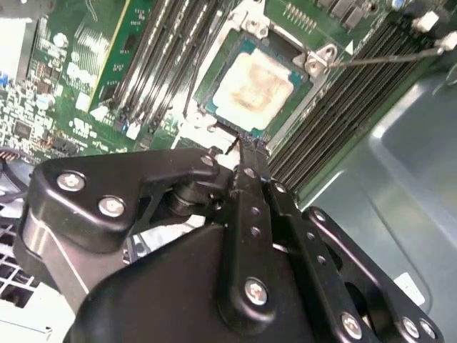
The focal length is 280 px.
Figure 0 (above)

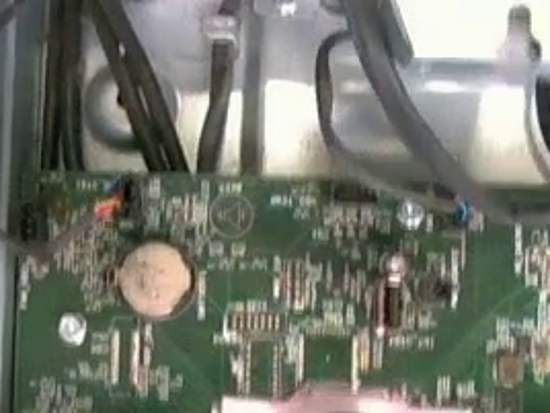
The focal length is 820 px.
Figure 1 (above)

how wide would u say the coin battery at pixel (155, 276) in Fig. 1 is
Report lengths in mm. 21 mm
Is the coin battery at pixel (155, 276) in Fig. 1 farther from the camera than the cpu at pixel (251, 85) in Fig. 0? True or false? true
